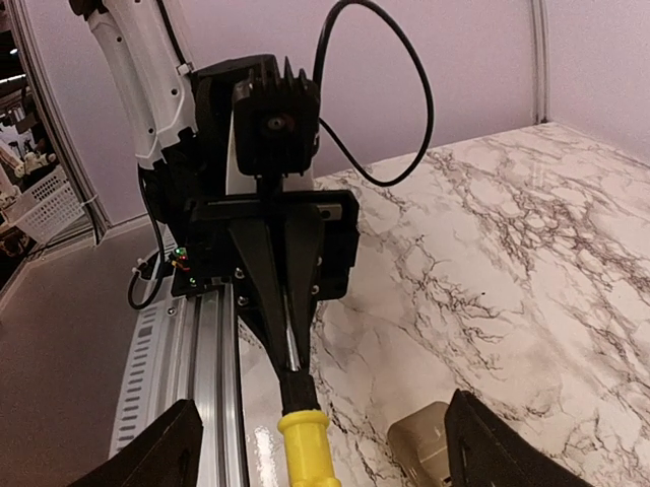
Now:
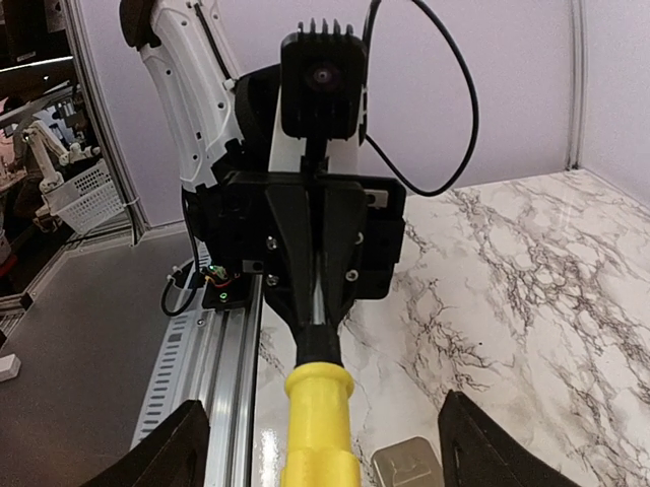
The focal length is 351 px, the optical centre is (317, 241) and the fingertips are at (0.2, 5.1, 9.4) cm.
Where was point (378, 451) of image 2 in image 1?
[393, 425]
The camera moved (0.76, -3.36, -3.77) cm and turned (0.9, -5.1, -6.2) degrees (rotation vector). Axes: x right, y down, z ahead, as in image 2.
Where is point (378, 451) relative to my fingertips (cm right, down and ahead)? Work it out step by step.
Same point in image 1: (393, 425)
Lens distortion: too large to triangulate
Estimated depth ≈ 23.7 cm
Right of the camera ≈ 4.8 cm
Down from the camera ≈ 16.4 cm
From the fingertips = (right, down, depth) - fingertips = (4.8, 16.4, 23.7) - (0.2, 5.1, 9.4) = (4.6, 11.3, 14.3) cm
Between the fingers? no
